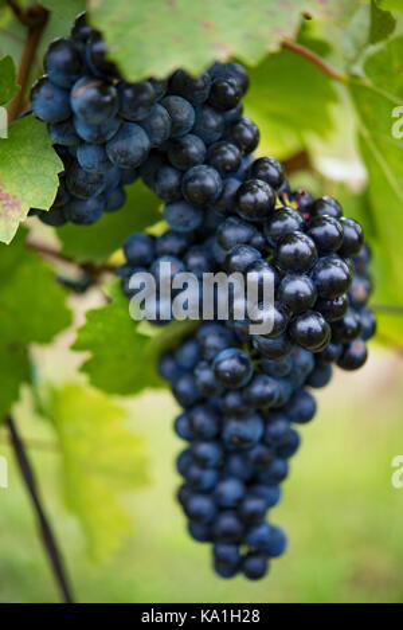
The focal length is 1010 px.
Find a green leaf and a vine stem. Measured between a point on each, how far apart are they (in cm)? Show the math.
Green leaf: pixel (96, 462), depth ≈ 56.9 cm
Vine stem: pixel (39, 512), depth ≈ 48.3 cm
Gap in the image plane ≈ 2.1 cm
Depth gap = 56.9 − 48.3 = 8.6 cm
Distance = √(gap in the image plane² + depth gap²) = √(2.1² + 8.6²) = 8.9 cm
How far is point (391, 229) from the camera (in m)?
0.46
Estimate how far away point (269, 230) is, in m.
0.37
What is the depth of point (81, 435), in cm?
56.5
